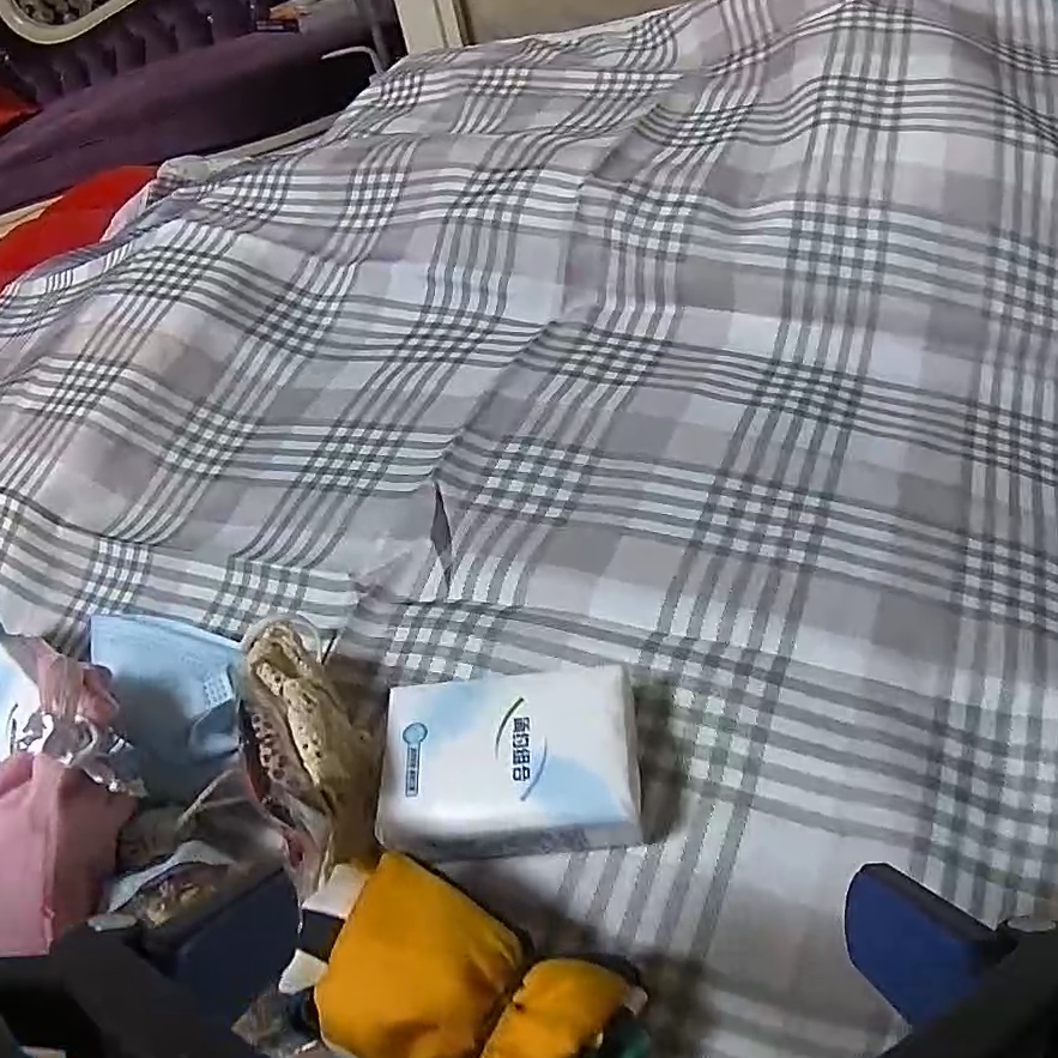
Input: How far does the camera sit from the tissue pack? Roughly is fine.
Output: 25 centimetres
Input: 4 centimetres wide hole, the tissue pack pass or not
Reply YES or NO.
Output: NO
